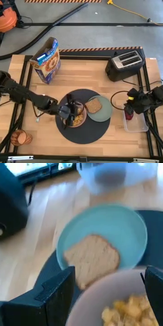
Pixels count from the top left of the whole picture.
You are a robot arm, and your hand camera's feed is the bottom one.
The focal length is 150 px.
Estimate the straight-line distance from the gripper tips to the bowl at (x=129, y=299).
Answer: 0.123 metres
